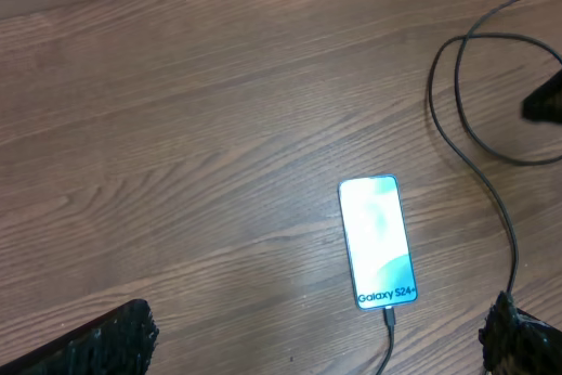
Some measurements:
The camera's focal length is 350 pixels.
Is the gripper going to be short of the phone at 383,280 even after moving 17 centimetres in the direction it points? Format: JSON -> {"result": true}
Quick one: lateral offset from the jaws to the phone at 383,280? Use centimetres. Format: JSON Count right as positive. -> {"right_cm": 7.0}
